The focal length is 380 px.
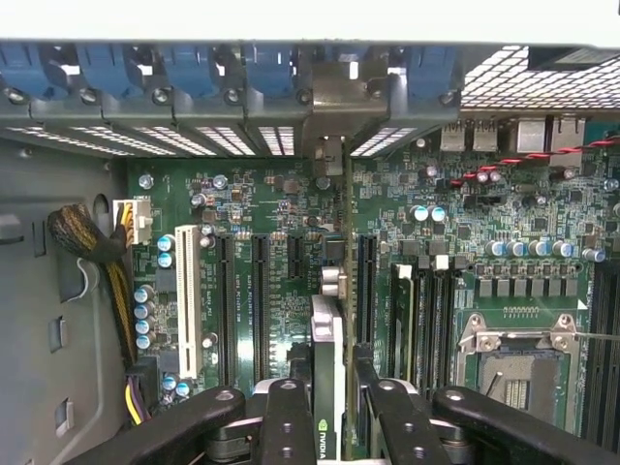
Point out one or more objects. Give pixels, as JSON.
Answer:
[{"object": "gpu", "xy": [327, 348]}]

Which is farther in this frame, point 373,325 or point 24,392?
point 373,325

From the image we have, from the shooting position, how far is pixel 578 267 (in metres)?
0.228

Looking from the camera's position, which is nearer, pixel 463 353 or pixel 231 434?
pixel 231 434

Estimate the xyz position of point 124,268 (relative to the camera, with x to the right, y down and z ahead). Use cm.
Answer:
(-10.0, 1.7, 20.5)

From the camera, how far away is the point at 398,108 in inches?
4.32

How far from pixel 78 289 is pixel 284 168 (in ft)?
0.395

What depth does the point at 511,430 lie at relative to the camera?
0.083 metres

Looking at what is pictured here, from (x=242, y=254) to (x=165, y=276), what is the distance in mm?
46

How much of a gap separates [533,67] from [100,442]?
245mm

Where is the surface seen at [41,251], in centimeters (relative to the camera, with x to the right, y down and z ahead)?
(-10.9, 0.6, 15.4)

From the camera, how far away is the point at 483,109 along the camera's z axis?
0.594ft

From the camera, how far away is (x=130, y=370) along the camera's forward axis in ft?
0.692

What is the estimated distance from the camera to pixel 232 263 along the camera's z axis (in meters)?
0.221

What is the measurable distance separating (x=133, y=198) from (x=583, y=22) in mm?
212

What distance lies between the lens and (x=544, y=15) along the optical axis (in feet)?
0.224

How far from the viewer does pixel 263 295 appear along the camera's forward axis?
224mm

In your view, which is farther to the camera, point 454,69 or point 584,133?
point 584,133
